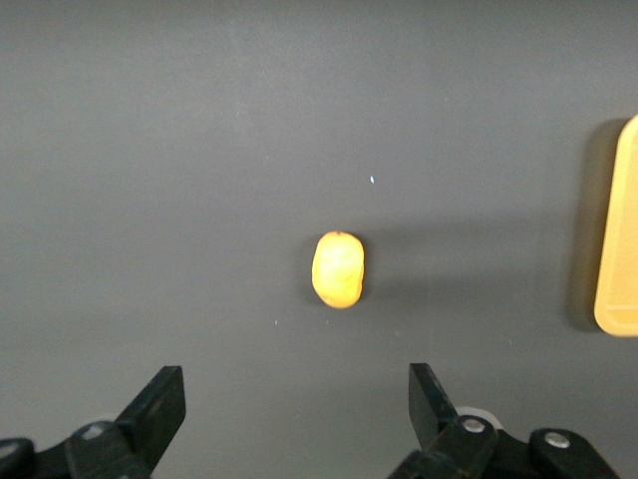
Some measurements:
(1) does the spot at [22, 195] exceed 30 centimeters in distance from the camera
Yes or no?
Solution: Yes
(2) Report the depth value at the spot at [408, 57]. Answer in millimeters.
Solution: Looks like 427 millimeters.
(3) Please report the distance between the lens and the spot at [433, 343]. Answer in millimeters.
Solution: 510 millimeters, roughly.
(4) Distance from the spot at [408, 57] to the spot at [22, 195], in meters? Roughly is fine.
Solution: Best guess: 0.49 meters.
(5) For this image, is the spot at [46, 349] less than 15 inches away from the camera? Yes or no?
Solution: No
